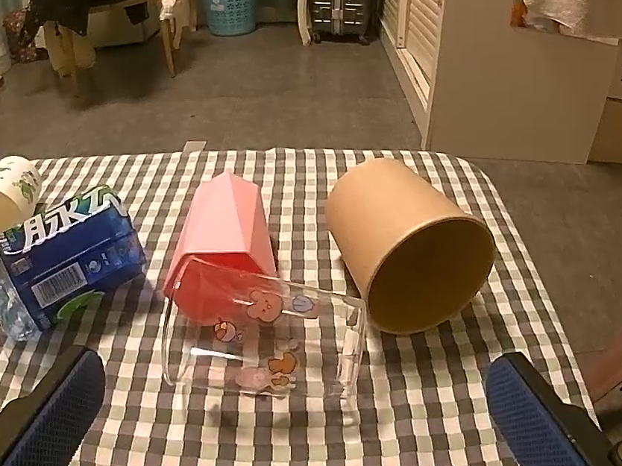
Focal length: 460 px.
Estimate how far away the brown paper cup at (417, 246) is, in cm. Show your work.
Actual span ≈ 11.5 cm
Endpoints: (375, 159), (451, 316)
Apparent span = √((451 − 375)² + (316 − 159)²) = 174 px
Depth = focal length × actual span / apparent span = 460 × 11.5 / 174 = 30.4 cm
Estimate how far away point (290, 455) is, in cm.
21.7
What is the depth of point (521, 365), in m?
0.091
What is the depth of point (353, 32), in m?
2.270
